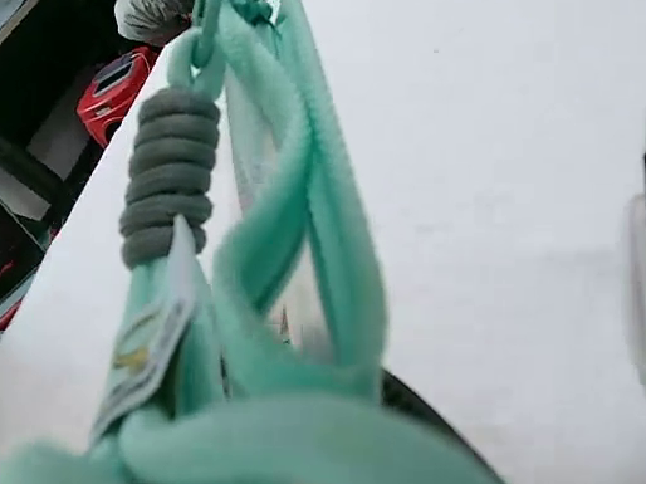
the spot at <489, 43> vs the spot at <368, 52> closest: The spot at <489, 43>.
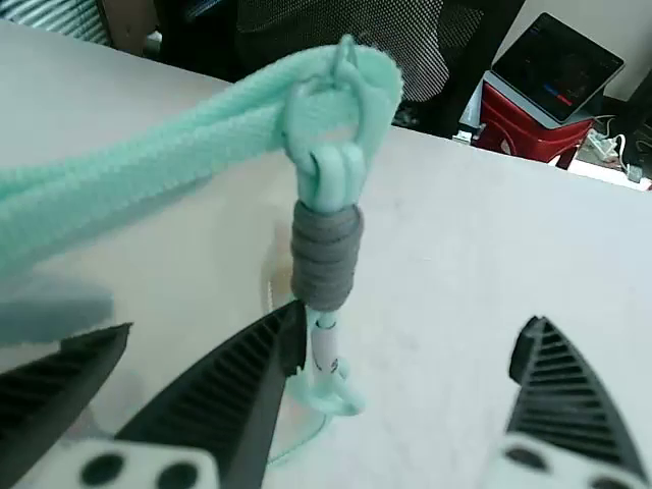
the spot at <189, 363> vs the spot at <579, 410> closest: The spot at <579, 410>.
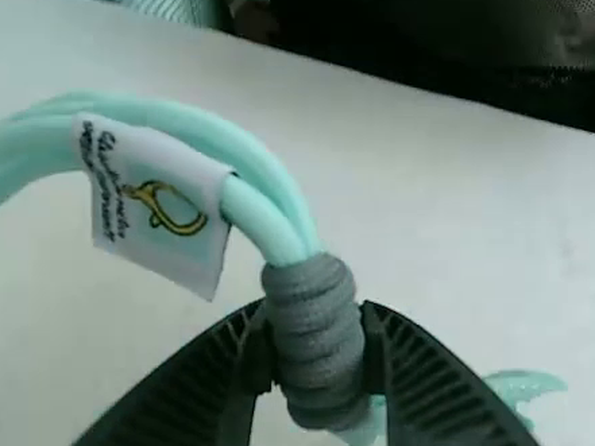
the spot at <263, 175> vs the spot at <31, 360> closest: The spot at <263, 175>.
